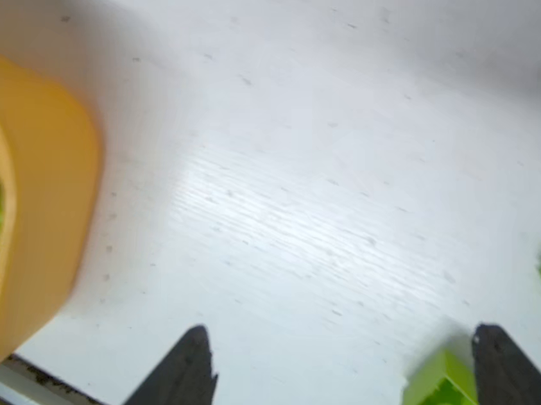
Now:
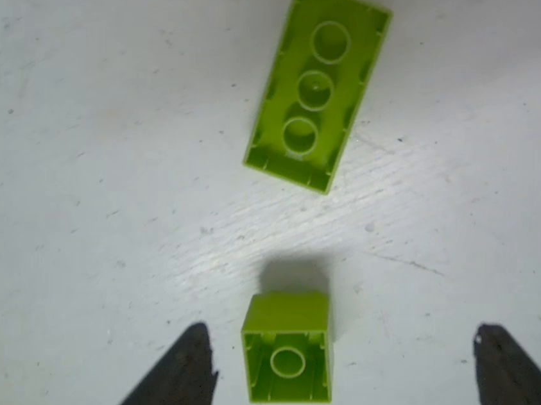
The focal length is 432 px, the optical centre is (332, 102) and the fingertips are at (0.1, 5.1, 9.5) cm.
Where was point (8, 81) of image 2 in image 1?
[425, 81]
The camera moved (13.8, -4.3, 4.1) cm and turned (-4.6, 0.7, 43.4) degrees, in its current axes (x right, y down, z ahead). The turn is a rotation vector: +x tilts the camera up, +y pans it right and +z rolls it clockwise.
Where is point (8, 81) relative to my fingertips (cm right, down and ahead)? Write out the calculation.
Same point in image 1: (425, 81)
Lens distortion: small
Without the rotation = (425, 81) rotated by (4.6, -0.7, -43.4) degrees = (368, -8)
Parallax in x = 368 - 8 = 360 px
Pixels from centre = 368 - 332 = 36 px
Depth = (focal length × move right - pixels from centre × move ahead) / parallax = (432 × 13.8 - 36 × 4.1) / 360 = (5961.6 - 147.6) / 360 = 5814 / 360 = 16.1 cm
Right of the camera = (x - centre x) × depth / focal length = (8 - 332) × 16.1 / 432 = -12.1 cm
Down from the camera = (y - centre y) × depth / focal length = (81 - 102) × 16.1 / 432 = -0.8 cm
From the fingertips = (right, down, depth) - fingertips = (-12.1, -0.8, 16.1) - (0.1, 5.1, 9.5) = (-12.2, -5.9, 6.6) cm
Between the fingers? no
